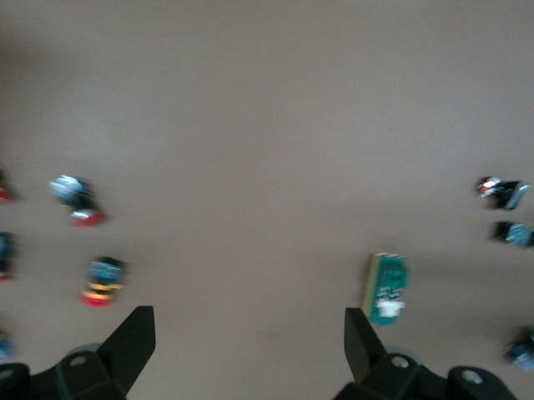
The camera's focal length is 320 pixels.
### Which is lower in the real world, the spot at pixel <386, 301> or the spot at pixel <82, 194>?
The spot at pixel <82, 194> is lower.

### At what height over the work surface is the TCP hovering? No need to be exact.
The tips are 15in up.

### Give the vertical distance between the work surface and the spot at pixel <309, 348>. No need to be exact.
Its height is 0in.

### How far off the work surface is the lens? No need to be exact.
The camera is at 21in.

